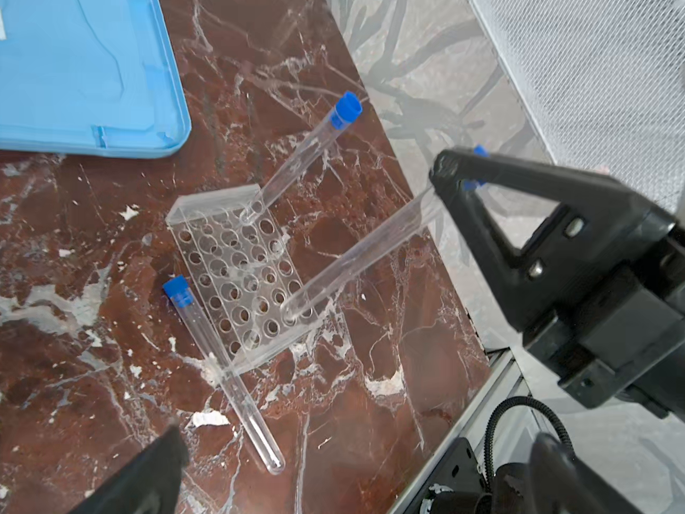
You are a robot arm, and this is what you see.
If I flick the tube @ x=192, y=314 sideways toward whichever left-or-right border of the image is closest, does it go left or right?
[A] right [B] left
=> [B]
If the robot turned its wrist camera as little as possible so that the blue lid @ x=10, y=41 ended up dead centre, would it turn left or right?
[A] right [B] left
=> [B]
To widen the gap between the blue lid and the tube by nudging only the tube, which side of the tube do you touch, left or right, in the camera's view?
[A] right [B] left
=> [B]
